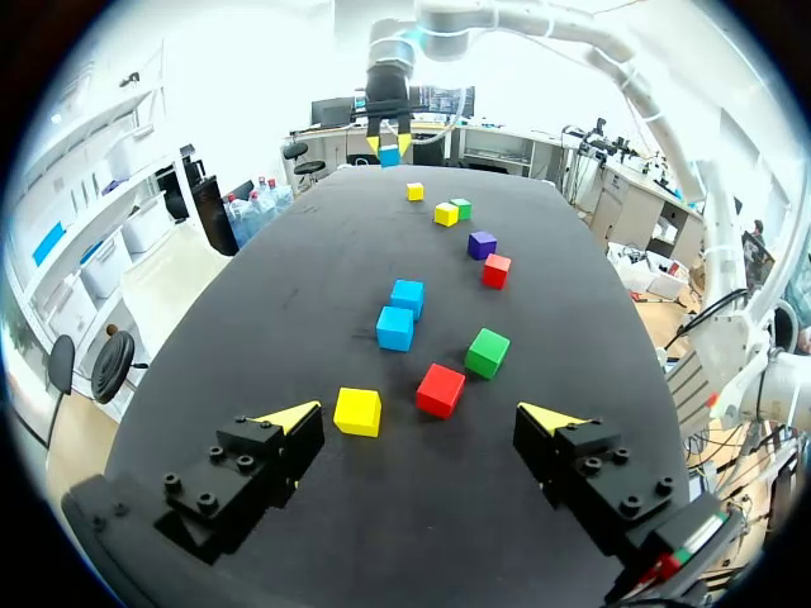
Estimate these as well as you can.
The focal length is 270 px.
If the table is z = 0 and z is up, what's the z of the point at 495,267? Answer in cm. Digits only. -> 2.9
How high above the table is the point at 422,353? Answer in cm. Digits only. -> 0.0
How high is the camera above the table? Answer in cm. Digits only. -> 21.8
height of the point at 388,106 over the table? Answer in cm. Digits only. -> 20.9
